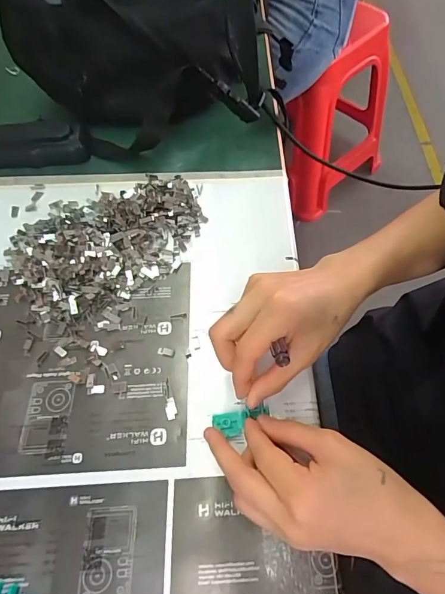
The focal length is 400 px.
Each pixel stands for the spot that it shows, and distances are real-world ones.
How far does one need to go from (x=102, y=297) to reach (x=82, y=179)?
157mm

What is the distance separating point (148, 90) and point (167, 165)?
8.5cm

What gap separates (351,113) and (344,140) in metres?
0.093

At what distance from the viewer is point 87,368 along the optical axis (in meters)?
0.342

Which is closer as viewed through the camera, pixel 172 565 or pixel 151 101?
pixel 172 565

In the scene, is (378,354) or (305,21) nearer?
(378,354)

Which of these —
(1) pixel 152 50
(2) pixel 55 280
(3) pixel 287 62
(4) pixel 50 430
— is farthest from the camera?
(3) pixel 287 62

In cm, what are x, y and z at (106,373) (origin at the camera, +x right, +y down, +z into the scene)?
(-9.3, 6.2, 33.9)

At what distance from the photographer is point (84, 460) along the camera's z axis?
30.7 cm

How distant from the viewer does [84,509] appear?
0.289 meters

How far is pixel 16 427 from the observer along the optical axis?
1.060 ft

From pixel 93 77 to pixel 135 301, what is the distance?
0.883 ft

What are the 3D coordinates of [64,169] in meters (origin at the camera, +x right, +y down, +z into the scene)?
(-0.171, -0.140, 0.459)

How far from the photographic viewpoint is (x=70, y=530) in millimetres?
285

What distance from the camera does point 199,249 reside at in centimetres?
40.0

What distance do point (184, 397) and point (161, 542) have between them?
0.325 ft

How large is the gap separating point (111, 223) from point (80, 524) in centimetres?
25.8

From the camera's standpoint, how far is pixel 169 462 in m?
0.302

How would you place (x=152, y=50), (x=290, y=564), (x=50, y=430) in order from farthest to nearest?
(x=152, y=50)
(x=50, y=430)
(x=290, y=564)

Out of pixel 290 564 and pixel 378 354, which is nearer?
pixel 290 564

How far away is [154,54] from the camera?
434 millimetres

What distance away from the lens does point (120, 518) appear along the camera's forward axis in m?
0.286

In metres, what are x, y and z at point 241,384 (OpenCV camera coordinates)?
(0.015, 0.063, 0.291)
